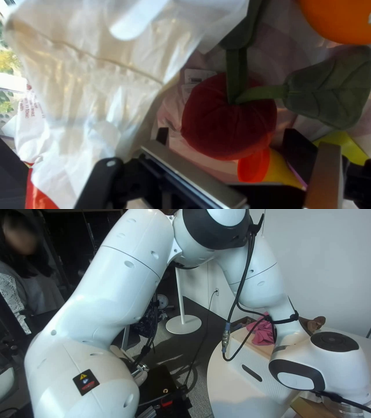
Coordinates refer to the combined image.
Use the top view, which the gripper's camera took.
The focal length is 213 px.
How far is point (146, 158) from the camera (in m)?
0.111
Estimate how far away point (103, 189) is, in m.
0.084
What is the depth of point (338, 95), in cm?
15.4
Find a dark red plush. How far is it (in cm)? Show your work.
Pixel: (229, 128)
Edges: (190, 94), (267, 148)
Apparent size = √((267 - 190)² + (148 - 94)²) = 94 px
Physical size ≈ 8.1 cm
Distance from the camera = focal length · physical size / apparent size = 213 · 8.1 / 94 = 18.4 cm
